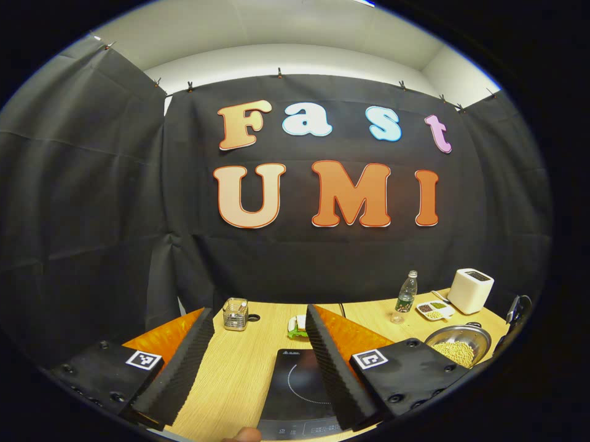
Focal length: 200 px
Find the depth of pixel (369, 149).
~79.8 centimeters.
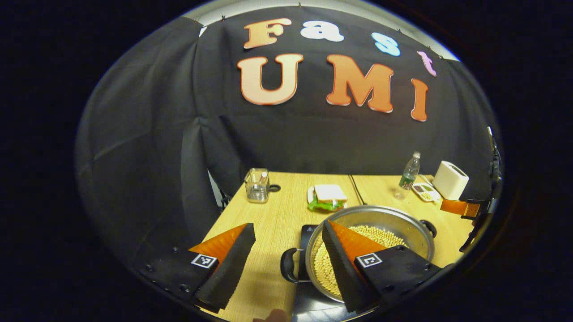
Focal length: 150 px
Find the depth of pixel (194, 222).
~53.7 centimeters.
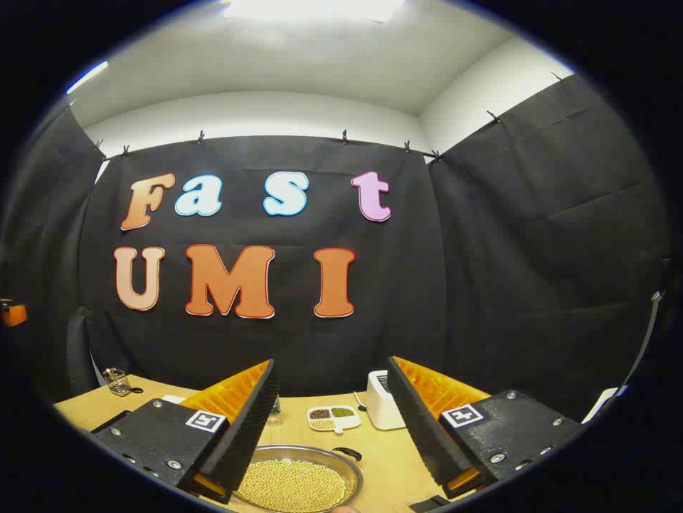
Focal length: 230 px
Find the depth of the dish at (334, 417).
~53.4 centimeters.
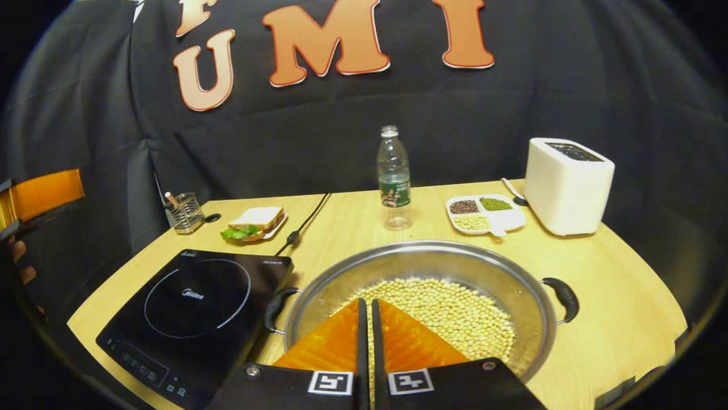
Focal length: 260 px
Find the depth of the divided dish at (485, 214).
~49.1 centimeters.
